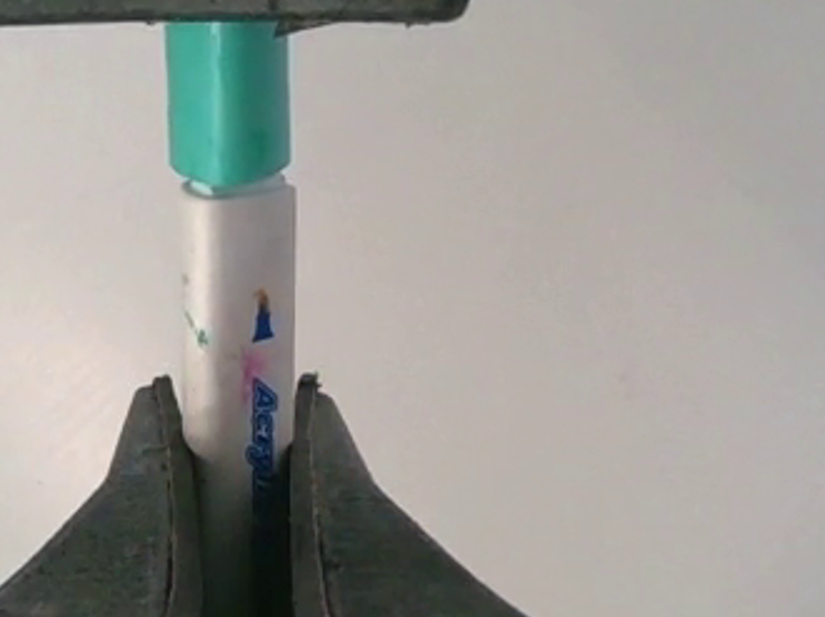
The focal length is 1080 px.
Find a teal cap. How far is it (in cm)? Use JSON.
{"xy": [228, 66], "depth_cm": 10.3}
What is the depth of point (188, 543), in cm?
9.1
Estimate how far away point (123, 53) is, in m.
0.40
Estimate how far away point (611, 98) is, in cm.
33.2
